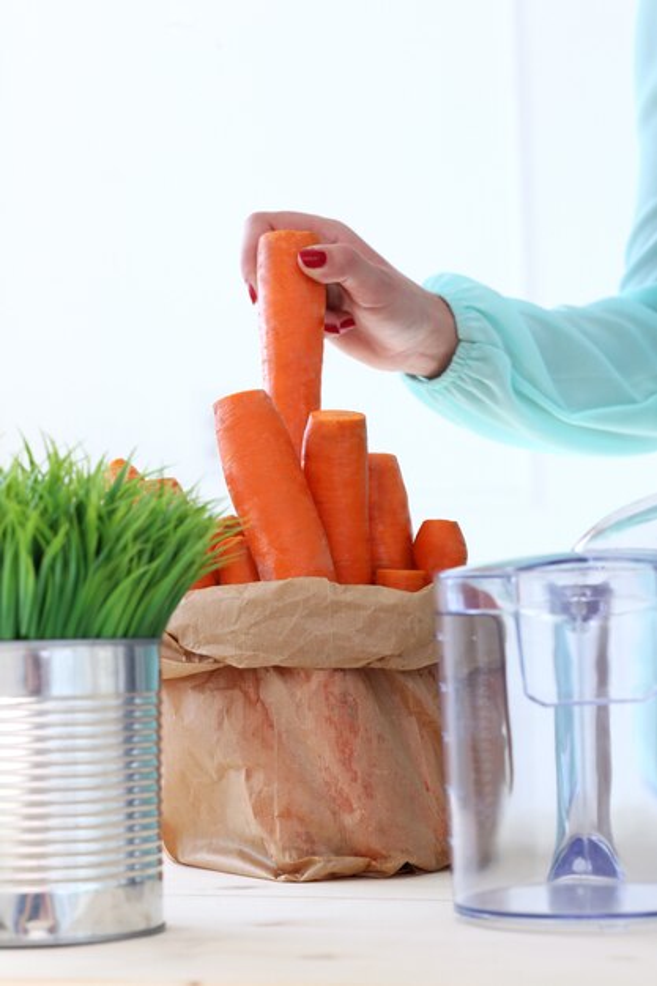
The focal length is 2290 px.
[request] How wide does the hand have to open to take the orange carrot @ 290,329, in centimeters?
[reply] roughly 3.5cm
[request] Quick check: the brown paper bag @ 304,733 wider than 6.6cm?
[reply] yes
